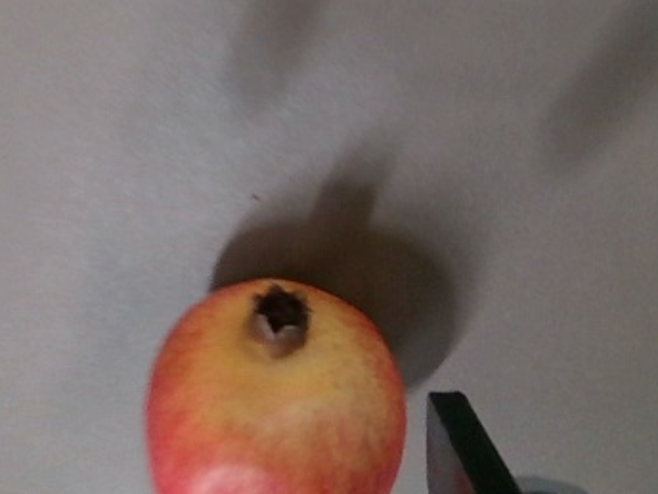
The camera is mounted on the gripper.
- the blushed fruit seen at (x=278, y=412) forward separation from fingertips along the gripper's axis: 1.3 centimetres
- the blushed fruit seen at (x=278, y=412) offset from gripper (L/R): right: 1.6 centimetres
